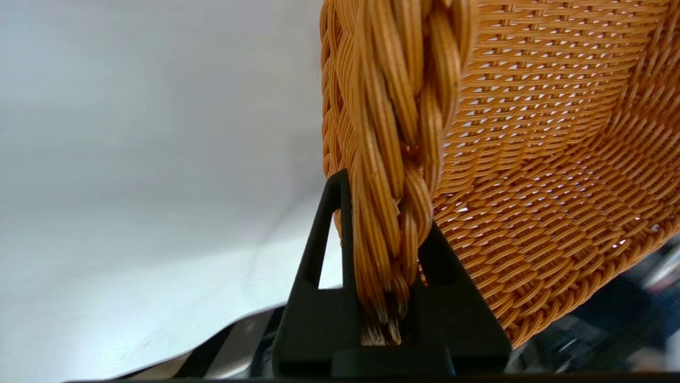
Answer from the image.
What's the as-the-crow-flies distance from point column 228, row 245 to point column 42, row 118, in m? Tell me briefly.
Point column 228, row 245 and point column 42, row 118 are 0.129 metres apart.
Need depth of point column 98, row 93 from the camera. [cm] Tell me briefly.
From the viewpoint of this photo, point column 98, row 93 is 15.8 centimetres away.
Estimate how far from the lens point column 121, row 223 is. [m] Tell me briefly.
Point column 121, row 223 has a depth from the camera of 0.196 metres.
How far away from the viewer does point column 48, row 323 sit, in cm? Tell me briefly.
The distance between the lens and point column 48, row 323 is 20.3 centimetres.
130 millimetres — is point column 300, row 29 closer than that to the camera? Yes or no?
no
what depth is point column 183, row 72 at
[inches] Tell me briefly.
The depth of point column 183, row 72 is 6.8 inches.
